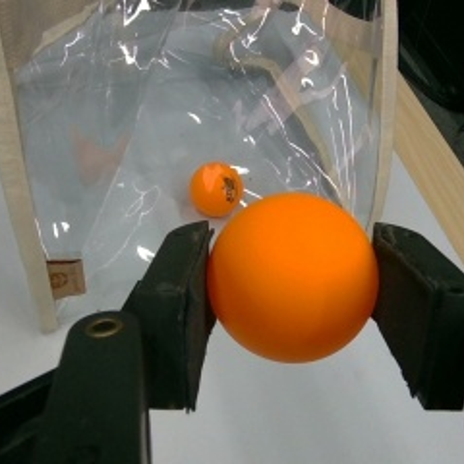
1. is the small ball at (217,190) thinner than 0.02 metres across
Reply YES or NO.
NO
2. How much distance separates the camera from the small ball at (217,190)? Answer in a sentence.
The small ball at (217,190) lies at roughly 11.9 inches from the camera.
